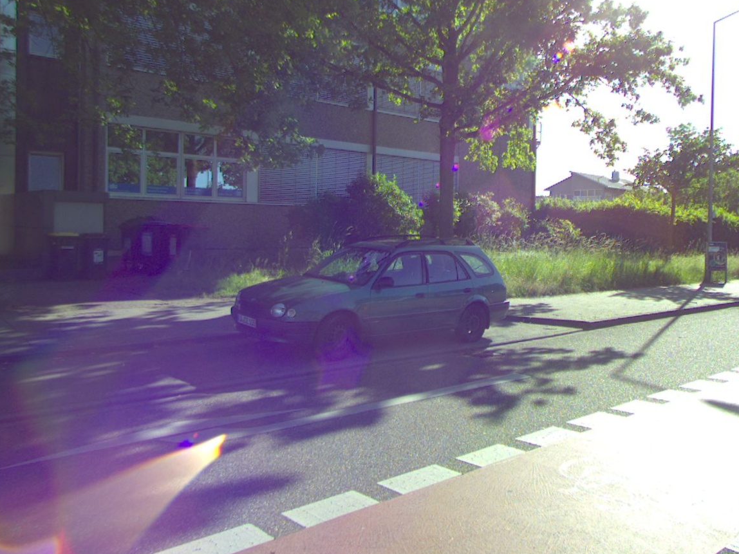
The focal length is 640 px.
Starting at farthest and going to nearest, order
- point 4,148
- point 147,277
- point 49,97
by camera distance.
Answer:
point 49,97 > point 4,148 > point 147,277

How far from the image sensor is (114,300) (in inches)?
439

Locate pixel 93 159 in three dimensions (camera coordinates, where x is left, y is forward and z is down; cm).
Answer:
(799, 1845, -328)

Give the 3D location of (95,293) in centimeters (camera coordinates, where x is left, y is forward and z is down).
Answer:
(508, 1201, 28)

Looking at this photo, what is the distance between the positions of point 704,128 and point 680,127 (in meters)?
1.15

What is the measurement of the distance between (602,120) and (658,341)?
414 inches

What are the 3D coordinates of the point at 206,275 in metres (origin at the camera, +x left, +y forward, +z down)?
(3.50, 13.83, -0.05)

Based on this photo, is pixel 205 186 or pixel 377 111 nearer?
pixel 205 186

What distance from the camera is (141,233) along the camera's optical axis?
665 inches

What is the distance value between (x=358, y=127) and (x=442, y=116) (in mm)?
9071

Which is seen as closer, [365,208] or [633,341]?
[633,341]

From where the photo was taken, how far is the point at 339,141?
24022mm

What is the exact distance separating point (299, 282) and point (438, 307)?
6.49 feet

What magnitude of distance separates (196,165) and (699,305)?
751 inches

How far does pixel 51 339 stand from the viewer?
7.98 metres

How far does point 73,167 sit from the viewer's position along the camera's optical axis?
18.6m

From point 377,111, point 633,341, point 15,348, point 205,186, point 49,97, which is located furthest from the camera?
point 377,111

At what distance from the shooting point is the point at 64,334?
27.2 ft

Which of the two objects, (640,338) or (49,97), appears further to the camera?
(49,97)

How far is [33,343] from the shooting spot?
7.80 metres

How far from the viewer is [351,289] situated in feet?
25.9

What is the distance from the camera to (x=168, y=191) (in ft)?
66.2

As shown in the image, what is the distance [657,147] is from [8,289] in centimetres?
2192
